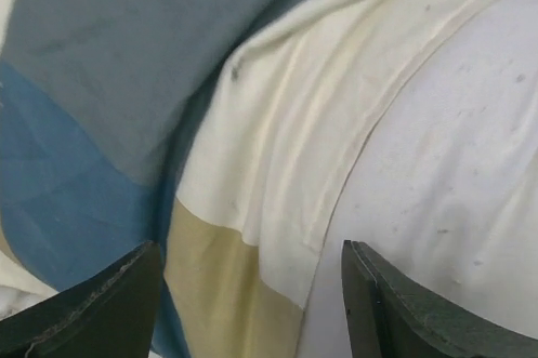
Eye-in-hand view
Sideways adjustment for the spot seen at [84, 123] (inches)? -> Left 3.5 inches
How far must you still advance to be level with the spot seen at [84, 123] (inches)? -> 3.8 inches
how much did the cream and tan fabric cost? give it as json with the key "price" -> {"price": "can't tell from the photo"}
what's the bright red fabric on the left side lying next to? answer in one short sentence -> the fabric on the left isn't red, it's blue and dark grey, and it's next to a cream and tan one.
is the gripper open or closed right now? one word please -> open
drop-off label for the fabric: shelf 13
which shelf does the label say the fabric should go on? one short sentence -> it should go on shelf 13.
